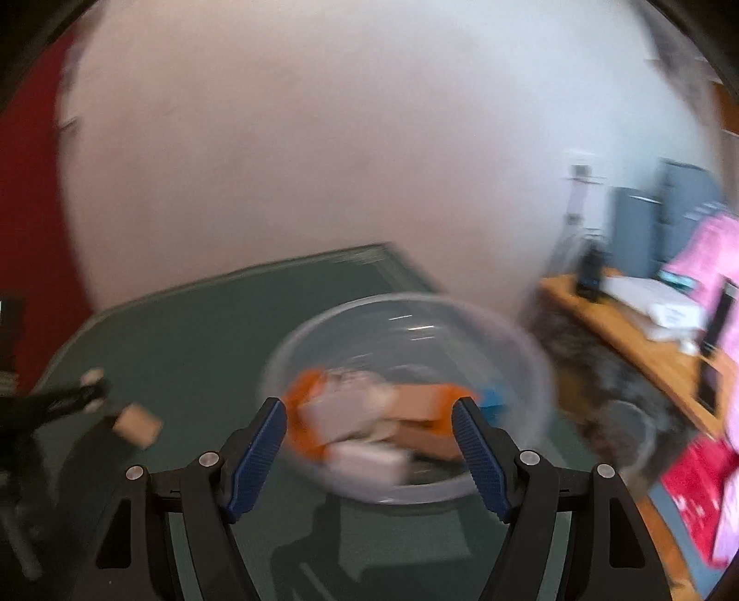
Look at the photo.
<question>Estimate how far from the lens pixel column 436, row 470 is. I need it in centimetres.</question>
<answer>~16.8 centimetres</answer>
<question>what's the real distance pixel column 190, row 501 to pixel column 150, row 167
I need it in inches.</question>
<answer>~26.2 inches</answer>
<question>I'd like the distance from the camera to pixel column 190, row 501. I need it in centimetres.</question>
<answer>~5.1 centimetres</answer>
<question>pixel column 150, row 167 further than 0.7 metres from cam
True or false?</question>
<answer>false</answer>
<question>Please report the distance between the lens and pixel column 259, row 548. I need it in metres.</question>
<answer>~0.127 metres</answer>
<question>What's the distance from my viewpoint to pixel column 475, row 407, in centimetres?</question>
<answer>~9.8 centimetres</answer>
